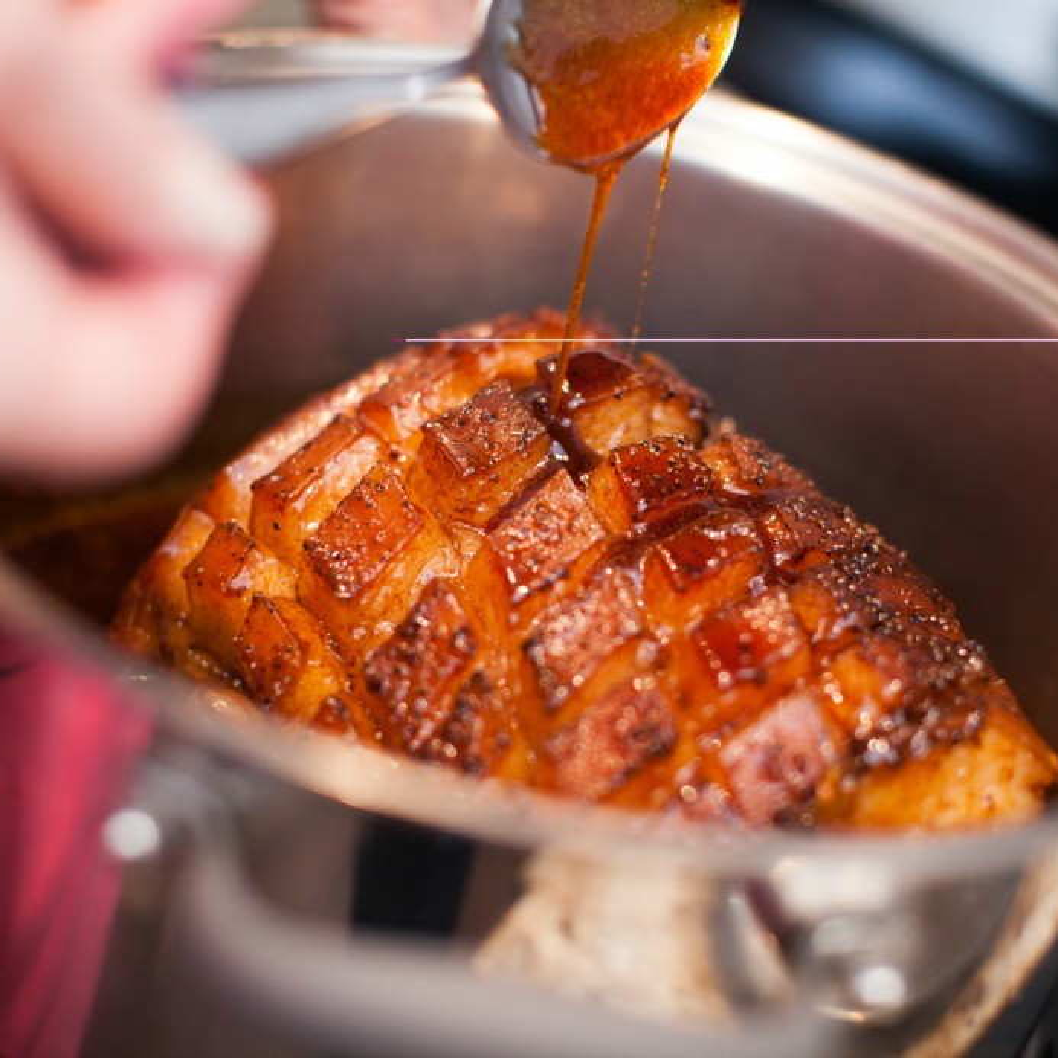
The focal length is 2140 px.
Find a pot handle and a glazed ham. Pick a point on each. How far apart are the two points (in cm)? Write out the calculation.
Pot handle: at (420, 990), depth ≈ 30.9 cm
Glazed ham: at (583, 599), depth ≈ 39.6 cm
Gap in the image plane ≈ 5.8 cm
Depth gap = 39.6 - 30.9 = 8.7 cm
Total distance = √(gap in the image plane² + depth gap²) = √(5.8² + 8.7²) = 10.5 cm
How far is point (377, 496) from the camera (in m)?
0.418
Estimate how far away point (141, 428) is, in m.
0.316
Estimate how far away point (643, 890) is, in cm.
30.6
